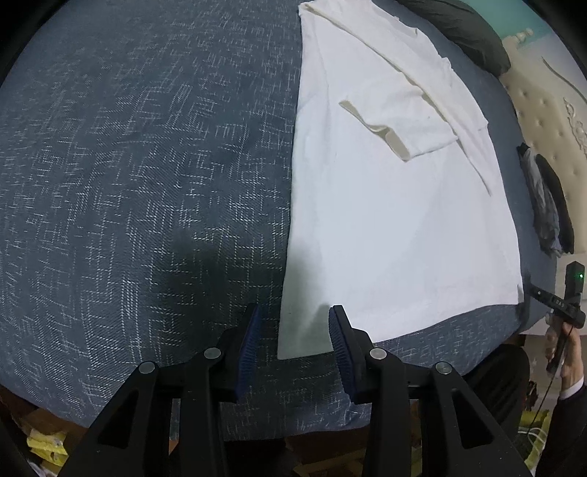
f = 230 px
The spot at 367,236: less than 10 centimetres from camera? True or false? false
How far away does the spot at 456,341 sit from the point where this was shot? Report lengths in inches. 7.9 inches
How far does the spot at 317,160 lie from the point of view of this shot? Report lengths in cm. 16.3 centimetres
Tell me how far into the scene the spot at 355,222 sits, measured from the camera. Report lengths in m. 0.171 metres
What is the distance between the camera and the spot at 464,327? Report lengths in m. 0.210 metres
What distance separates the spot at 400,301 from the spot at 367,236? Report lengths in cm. 6.7 centimetres
